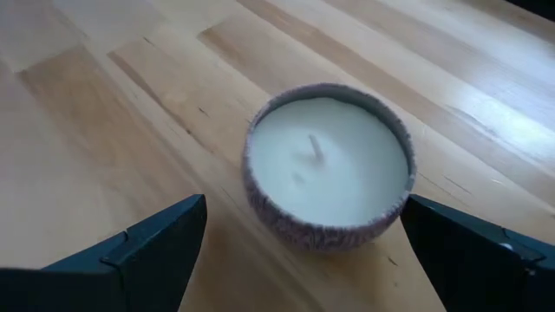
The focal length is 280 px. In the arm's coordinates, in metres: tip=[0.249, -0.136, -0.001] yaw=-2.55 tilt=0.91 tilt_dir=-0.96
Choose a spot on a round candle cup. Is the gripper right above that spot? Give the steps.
Round candle cup: at (328, 169)
Going straight down, the gripper lands at: (310, 204)
Offset right in the picture ~ 0.005 m
Offset up in the picture ~ 0.006 m
Picture right, in the arm's axes = (cos(yaw), sin(yaw)) = (cos(-2.55), sin(-2.55)) = (-0.830, -0.558)
Picture up, in the arm's axes = (-sin(yaw), cos(yaw)) = (0.558, -0.830)
Move = offset right * picture right + offset up * picture up = 0.005 * (-0.830, -0.558) + 0.006 * (0.558, -0.830) = (-0.001, -0.008) m
Goal = tip + move = (0.249, -0.136) + (-0.001, -0.008) = (0.248, -0.144) m
Length of the move = sqrt((-0.001)**2 + (-0.008)**2) = 0.008 m
Lined up (within 0.02 m)? 0.008 < 0.02, so yes
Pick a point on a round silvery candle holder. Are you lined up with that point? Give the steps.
Round silvery candle holder: at (318, 237)
Going straight down, the gripper lands at: (310, 204)
Offset right in the picture ~ 0.001 m
Offset up in the picture ~ -0.018 m
Picture right, in the arm's axes = (cos(yaw), sin(yaw)) = (cos(-2.55), sin(-2.55)) = (-0.830, -0.558)
Picture up, in the arm's axes = (-sin(yaw), cos(yaw)) = (0.558, -0.830)
Move = offset right * picture right + offset up * picture up = 0.001 * (-0.830, -0.558) + (-0.018) * (0.558, -0.830) = (-0.011, 0.014) m
Goal = tip + move = (0.249, -0.136) + (-0.011, 0.014) = (0.238, -0.122) m
Length of the move = sqrt((-0.011)**2 + 0.014**2) = 0.018 m
Lined up (within 0.02 m)? 0.018 < 0.02, so yes
